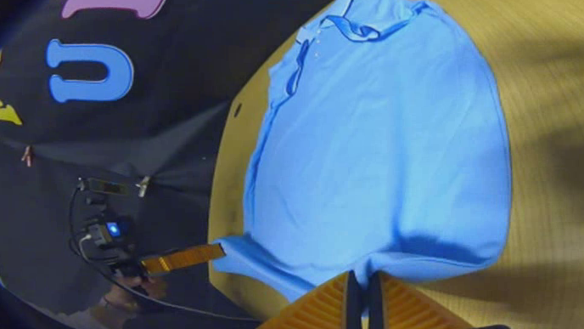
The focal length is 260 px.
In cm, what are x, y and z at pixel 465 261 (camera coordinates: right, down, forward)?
(10.3, 6.8, 12.0)

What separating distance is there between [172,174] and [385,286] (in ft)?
3.32

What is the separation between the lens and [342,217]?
238 millimetres

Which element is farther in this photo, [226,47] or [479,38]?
[226,47]

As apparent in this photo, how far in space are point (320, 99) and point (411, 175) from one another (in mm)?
188

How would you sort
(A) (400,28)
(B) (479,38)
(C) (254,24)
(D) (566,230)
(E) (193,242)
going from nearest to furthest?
(D) (566,230) < (B) (479,38) < (A) (400,28) < (C) (254,24) < (E) (193,242)

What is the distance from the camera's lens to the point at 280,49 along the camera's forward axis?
1.998ft

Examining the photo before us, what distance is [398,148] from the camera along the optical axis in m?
0.20

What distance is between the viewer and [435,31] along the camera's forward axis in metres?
0.19

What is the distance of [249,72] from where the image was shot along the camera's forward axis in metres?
0.72

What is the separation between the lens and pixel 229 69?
692 millimetres

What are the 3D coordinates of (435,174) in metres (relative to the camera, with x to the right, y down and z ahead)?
(0.101, 0.007, 0.163)

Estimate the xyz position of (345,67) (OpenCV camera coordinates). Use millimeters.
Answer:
(60, -140, 300)

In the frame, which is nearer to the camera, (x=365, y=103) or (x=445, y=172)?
(x=445, y=172)

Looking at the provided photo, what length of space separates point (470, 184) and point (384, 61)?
0.18 meters

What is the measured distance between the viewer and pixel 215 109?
0.83 metres

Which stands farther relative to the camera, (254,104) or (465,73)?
(254,104)

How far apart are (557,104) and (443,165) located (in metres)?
0.10

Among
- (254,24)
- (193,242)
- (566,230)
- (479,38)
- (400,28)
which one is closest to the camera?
(566,230)

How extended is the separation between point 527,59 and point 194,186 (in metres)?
1.14

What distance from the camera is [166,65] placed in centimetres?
57.2

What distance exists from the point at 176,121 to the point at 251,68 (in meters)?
0.33

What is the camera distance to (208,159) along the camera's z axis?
3.227 ft
